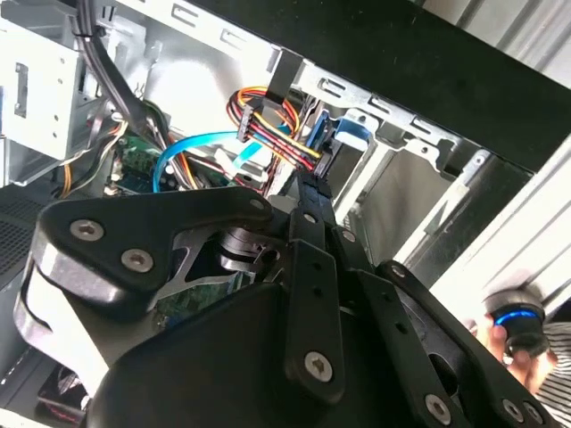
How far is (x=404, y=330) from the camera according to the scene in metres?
0.085

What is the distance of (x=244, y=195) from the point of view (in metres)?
0.113

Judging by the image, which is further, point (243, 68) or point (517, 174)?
point (243, 68)

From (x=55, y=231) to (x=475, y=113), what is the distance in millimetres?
159

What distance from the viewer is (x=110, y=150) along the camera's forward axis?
34.7cm

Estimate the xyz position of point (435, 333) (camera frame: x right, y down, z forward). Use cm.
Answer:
(4.4, 3.5, 10.1)

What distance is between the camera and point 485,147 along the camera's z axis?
159 mm

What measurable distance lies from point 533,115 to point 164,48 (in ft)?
0.946

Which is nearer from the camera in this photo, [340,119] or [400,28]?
[400,28]

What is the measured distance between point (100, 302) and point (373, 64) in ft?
0.434

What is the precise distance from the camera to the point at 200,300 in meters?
0.443

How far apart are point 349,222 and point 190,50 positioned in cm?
21.7

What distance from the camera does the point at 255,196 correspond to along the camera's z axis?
11.6 centimetres

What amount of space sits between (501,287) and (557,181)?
14.1 cm

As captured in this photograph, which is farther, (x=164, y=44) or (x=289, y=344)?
(x=164, y=44)

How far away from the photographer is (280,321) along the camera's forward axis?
0.075m

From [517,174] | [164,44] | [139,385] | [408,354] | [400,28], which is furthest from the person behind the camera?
[164,44]

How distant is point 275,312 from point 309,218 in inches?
2.13

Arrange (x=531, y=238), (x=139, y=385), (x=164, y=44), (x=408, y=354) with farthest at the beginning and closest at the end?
(x=531, y=238) → (x=164, y=44) → (x=408, y=354) → (x=139, y=385)

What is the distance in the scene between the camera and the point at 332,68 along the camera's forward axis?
148mm

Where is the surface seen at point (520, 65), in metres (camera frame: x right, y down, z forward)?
(0.096, -0.060, 0.142)

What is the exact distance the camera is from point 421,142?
0.575ft

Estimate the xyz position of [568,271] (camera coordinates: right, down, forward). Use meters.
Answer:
(0.325, 0.067, 0.399)
